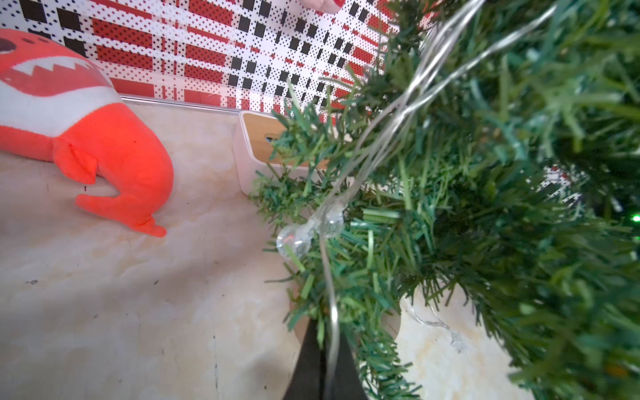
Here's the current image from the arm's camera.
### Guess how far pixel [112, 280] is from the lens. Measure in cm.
19.1 cm.

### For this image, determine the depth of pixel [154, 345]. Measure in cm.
17.6 cm.

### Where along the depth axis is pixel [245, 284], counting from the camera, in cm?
23.7 cm.

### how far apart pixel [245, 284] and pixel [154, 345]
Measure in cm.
8.2 cm.

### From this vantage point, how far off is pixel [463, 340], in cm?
31.7 cm.

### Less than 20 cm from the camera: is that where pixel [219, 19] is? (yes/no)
No.

